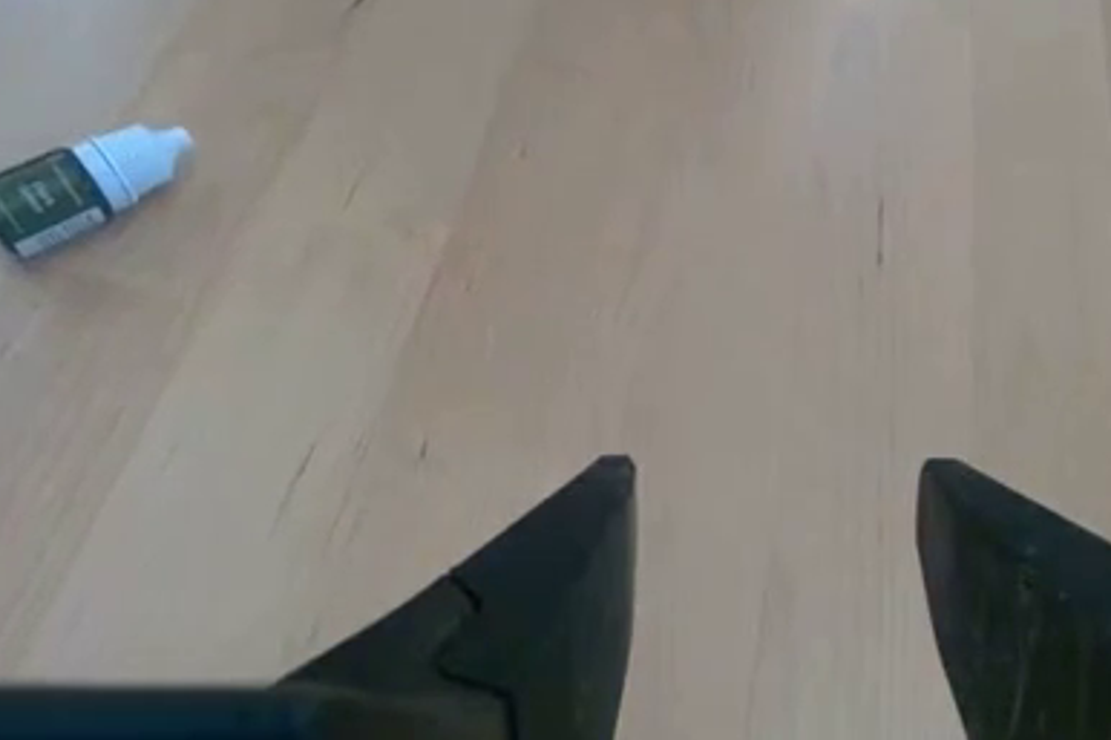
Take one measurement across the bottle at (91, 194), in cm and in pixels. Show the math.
Physical size ≈ 1.8 cm
Edges: (70, 147), (103, 220)
Size in pixels = √((103 - 70)² + (220 - 147)²) = 80 px
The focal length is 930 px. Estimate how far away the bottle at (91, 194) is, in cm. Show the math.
Depth = focal length · physical size / size in pixels = 930 · 1.8 / 80 = 20.9 cm
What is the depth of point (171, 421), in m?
0.202
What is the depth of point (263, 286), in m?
0.222
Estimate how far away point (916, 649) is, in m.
0.199
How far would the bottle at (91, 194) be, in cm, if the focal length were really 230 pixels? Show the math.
Depth = focal length · physical size / size in pixels = 230 · 1.8 / 80 = 5.2 cm
